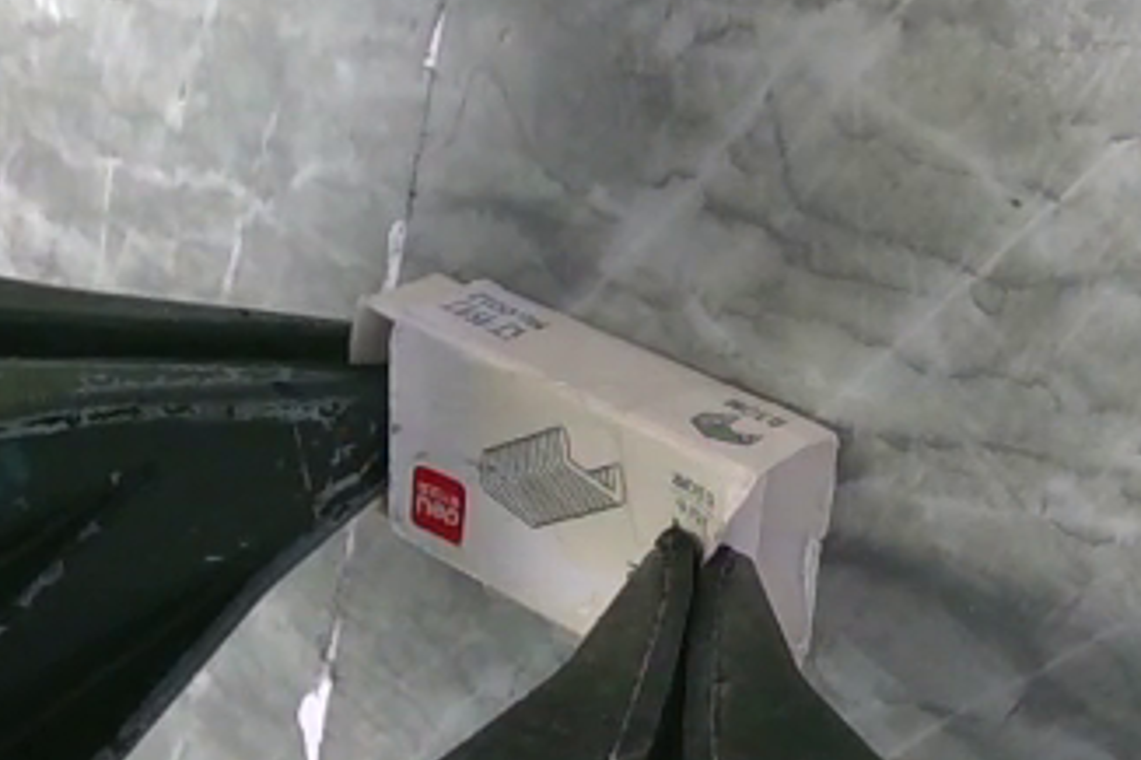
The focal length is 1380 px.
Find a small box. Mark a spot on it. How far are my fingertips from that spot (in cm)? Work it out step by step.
Where the fingertips would meet: at (700, 584), depth ≈ 14.9 cm
Small box: at (558, 446), depth ≈ 15.3 cm
Ahead = object depth - fingertip depth = 15.3 - 14.9 = 0.4 cm
Right of the fingertips ≈ -1.6 cm
Down from the fingertips ≈ -1.5 cm
Straight-line distance = sqrt(ahead^2 + right^2 + down^2) = sqrt(0.4^2 + (-1.6)^2 + (-1.5)^2) = 2.2 cm
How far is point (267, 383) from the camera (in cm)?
15.7
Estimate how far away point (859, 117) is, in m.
0.135
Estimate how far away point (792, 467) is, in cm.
14.2
